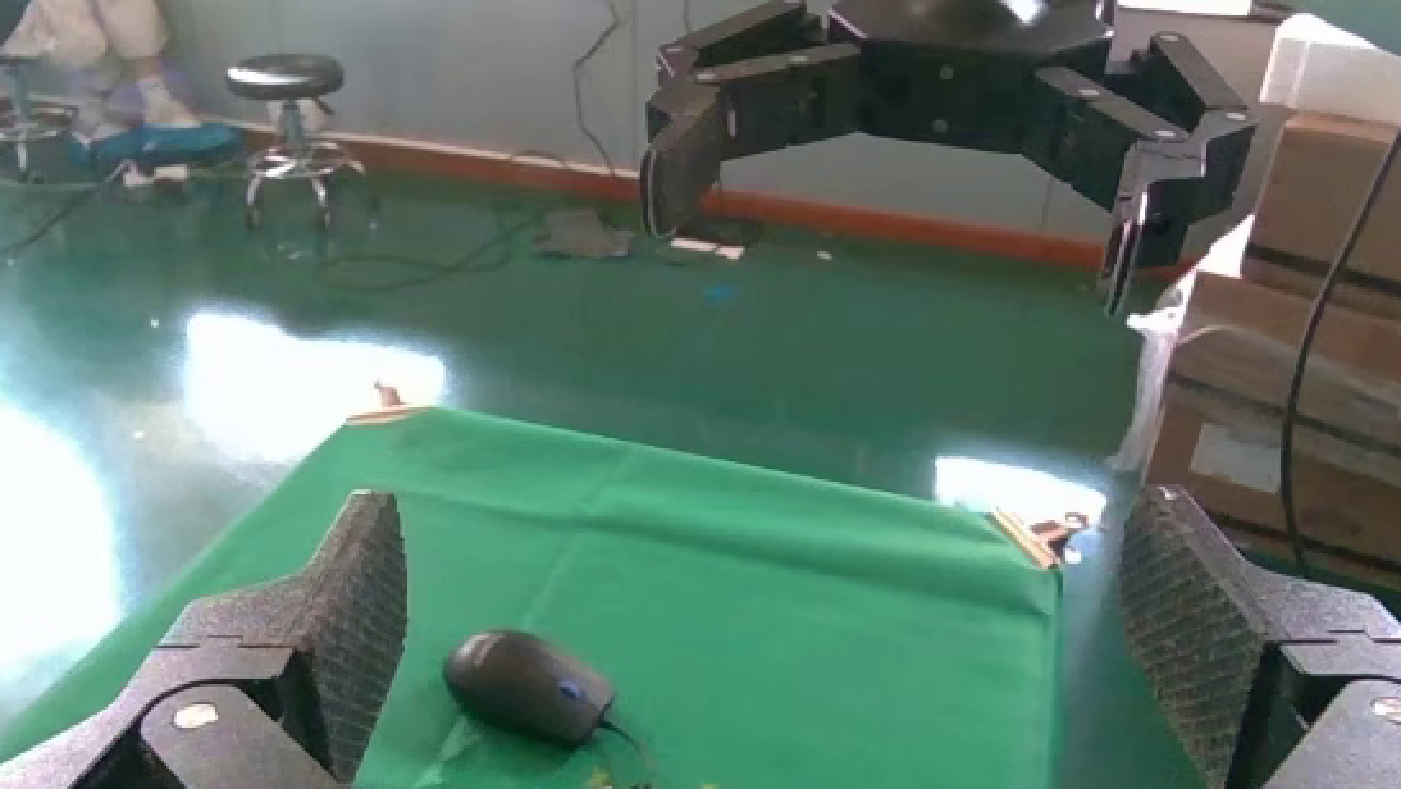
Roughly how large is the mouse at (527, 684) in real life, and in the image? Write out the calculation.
Real size: about 10.2 cm
Edges: (450, 656), (606, 714)
Size in the image = sqrt((606 - 450)^2 + (714 - 656)^2) = 166 px
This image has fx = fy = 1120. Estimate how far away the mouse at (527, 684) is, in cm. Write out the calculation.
Depth = focal length * real size / size in the image = 1120 * 10.2 / 166 = 68.8 cm
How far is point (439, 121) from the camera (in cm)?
405.7
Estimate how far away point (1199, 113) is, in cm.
28.0
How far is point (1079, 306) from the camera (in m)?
3.229
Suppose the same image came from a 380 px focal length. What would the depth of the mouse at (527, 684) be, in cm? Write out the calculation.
Depth = focal length * real size / size in the image = 380 * 10.2 / 166 = 23.3 cm
